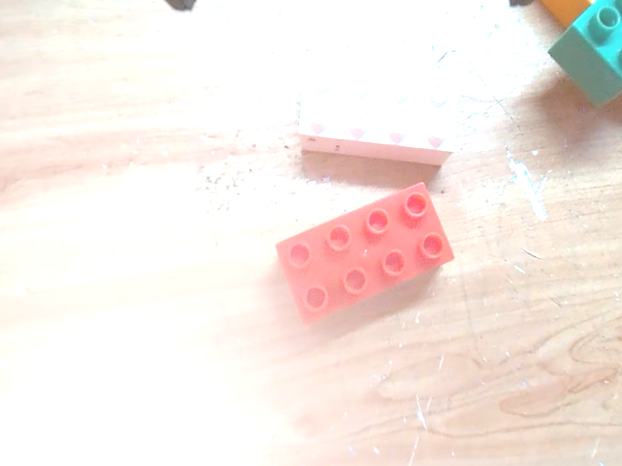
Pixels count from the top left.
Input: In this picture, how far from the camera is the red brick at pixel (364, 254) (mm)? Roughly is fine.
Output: The range from the camera to the red brick at pixel (364, 254) is 163 mm.
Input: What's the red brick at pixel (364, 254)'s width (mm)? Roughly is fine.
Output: The width of the red brick at pixel (364, 254) is 32 mm.
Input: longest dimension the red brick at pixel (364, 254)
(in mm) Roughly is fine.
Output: The overall length of the red brick at pixel (364, 254) works out to 64 mm.
